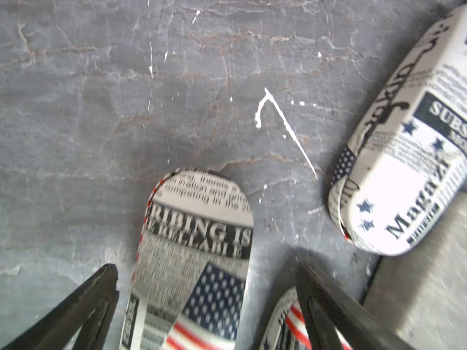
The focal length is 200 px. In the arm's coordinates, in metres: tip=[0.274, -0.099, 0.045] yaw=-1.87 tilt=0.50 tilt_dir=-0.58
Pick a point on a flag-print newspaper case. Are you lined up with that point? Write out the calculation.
Flag-print newspaper case: at (189, 278)
Going straight down, the gripper lands at: (207, 278)
Error right in the image ≈ -0.009 m
Error up in the image ≈ 0.003 m
Image right, in the arm's axes = (cos(yaw), sin(yaw)) = (cos(-1.87), sin(-1.87)) = (-0.295, -0.956)
Image up, in the arm's axes = (-sin(yaw), cos(yaw)) = (0.956, -0.295)
Move = error right × image right + error up × image up = -0.009 × (-0.295, -0.956) + 0.003 × (0.956, -0.295) = (0.006, 0.008) m
New position = tip + move = (0.274, -0.099) + (0.006, 0.008) = (0.280, -0.091) m
Length of the move = √(0.006² + 0.008²) = 0.010 m
Lined up (within 0.02 m)? 0.010 < 0.02, so yes
